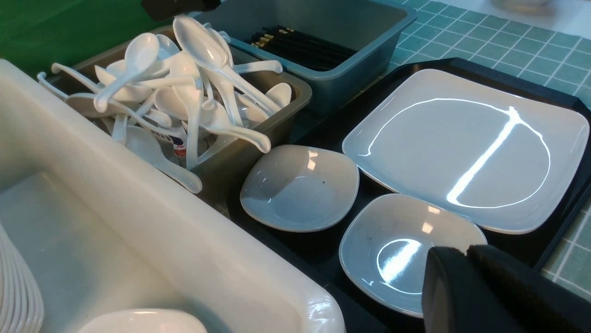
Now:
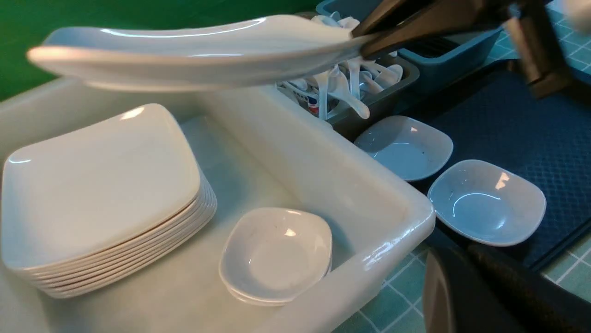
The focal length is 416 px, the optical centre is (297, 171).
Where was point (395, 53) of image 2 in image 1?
[280, 69]
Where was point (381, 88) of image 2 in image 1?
[268, 113]
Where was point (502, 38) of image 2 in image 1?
[403, 39]
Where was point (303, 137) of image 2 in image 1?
[148, 205]
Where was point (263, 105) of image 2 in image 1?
[93, 160]
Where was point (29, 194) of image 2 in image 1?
out of view
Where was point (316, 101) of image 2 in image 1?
[182, 140]
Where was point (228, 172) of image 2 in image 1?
[71, 254]
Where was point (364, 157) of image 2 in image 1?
[233, 233]
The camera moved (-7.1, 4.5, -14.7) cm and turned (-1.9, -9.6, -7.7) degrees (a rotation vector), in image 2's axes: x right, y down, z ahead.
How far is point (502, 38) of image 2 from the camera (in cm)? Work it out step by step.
In image 1: (403, 39)
Lens distortion: small
Without the rotation = (403, 39) rotated by (1.9, 9.6, 7.7) degrees = (502, 36)
Shift in y = 36 − 38 = -2 px, too small to triangulate
Depth by eye ≈ 85.0 cm
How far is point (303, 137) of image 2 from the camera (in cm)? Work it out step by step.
In image 1: (148, 205)
Lens distortion: small
Without the rotation = (148, 205) rotated by (1.9, 9.6, 7.7) degrees = (221, 175)
Shift in x = 221 − 303 = -82 px
Pixels from centre = 221 − 297 = -76 px
Depth = (focal length × move right − pixels from centre × move ahead) ÷ shift = (416 × (-7.1) − (-76) × (-14.7)) ÷ (-82) = (-2953.6 − 1117.2) ÷ (-82) = -4070.8 ÷ (-82) = 49.6 cm
